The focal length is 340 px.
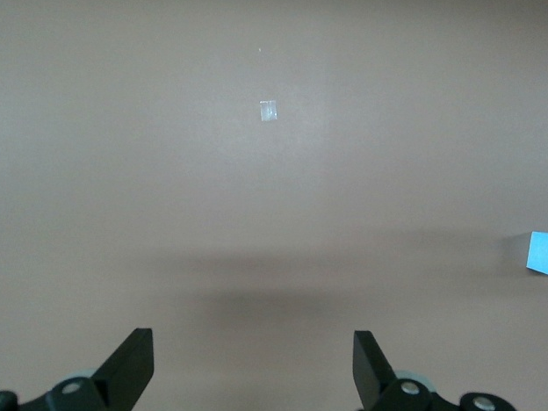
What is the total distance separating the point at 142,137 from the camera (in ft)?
1.74

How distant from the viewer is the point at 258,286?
558 millimetres

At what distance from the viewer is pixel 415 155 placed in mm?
539

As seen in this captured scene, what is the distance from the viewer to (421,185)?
54.4cm

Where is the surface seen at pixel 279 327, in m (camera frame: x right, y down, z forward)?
(0.009, 0.203, 0.566)

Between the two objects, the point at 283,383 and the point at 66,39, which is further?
the point at 283,383

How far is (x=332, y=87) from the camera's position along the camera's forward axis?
1.724 ft

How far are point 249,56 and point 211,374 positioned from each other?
1.711 ft

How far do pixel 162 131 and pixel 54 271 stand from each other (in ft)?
0.95

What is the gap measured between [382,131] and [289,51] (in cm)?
18.9

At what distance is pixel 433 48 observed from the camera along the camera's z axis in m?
0.52

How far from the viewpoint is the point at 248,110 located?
52.7 centimetres

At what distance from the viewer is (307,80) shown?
20.62 inches

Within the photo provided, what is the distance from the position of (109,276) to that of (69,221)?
107 millimetres

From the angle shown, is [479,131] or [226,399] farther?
[226,399]

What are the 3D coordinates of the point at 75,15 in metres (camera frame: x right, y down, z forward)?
(-0.297, -0.285, 0.509)

